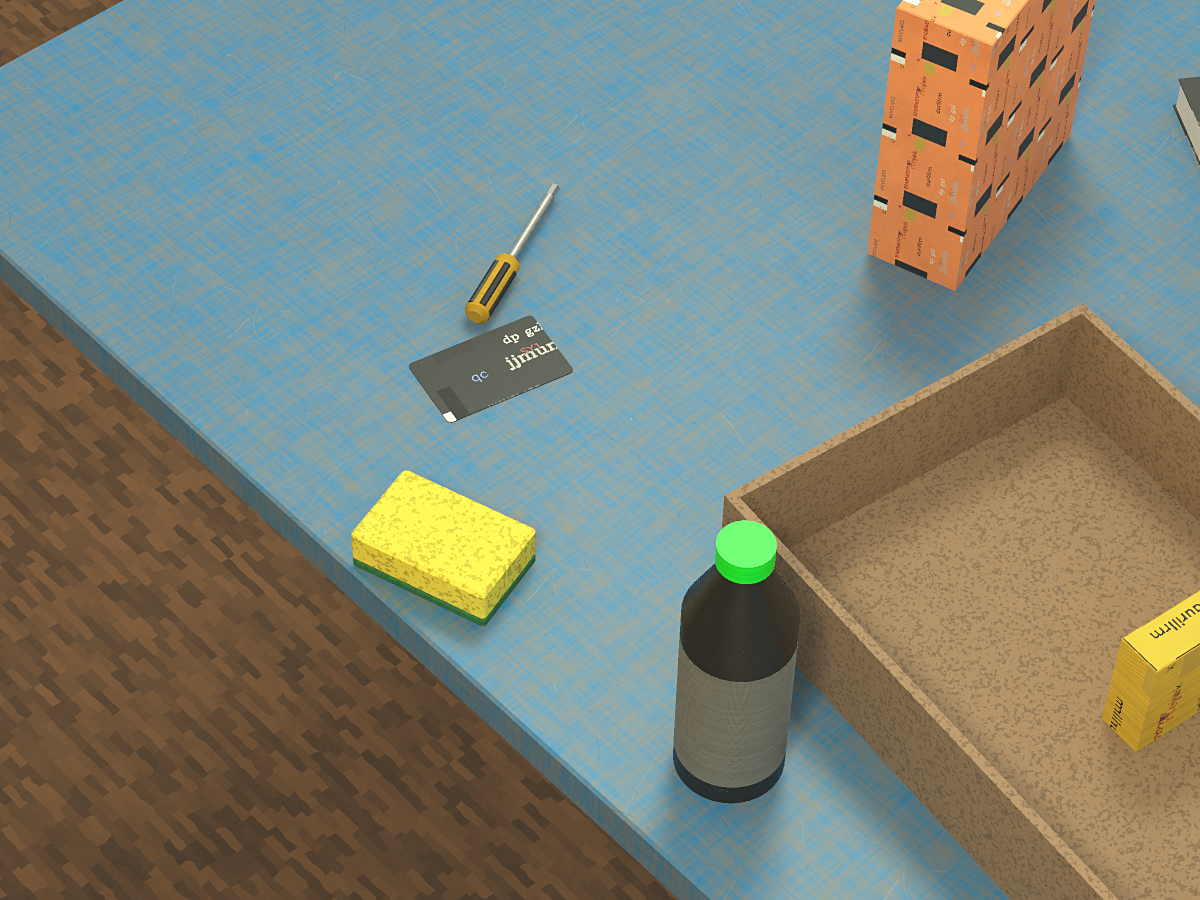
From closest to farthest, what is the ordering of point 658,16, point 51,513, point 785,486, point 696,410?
point 785,486 → point 696,410 → point 658,16 → point 51,513

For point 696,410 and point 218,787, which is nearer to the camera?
point 696,410

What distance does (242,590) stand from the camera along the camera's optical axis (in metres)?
2.665

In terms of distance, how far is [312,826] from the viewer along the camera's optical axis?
8.200 ft

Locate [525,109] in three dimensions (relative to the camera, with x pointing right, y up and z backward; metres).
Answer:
(-0.049, 0.223, -1.918)

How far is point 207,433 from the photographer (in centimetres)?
173.0

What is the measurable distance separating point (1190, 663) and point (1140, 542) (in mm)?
144

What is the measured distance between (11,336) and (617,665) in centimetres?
139.5

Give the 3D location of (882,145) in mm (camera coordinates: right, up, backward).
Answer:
(170, 183, -1764)

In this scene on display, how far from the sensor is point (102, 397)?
2.817m

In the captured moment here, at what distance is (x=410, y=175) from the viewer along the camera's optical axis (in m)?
1.876

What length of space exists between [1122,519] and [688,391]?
0.268 metres

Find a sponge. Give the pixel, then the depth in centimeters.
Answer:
(443, 547), 163.9 centimeters

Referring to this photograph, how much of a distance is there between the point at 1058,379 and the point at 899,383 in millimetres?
96

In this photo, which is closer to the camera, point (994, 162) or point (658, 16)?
point (994, 162)

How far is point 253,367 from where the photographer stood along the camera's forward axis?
176.5 cm

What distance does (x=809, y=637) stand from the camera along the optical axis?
1.594m

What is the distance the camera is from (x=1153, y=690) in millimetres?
1543

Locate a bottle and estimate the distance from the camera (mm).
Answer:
(736, 670), 1475 mm
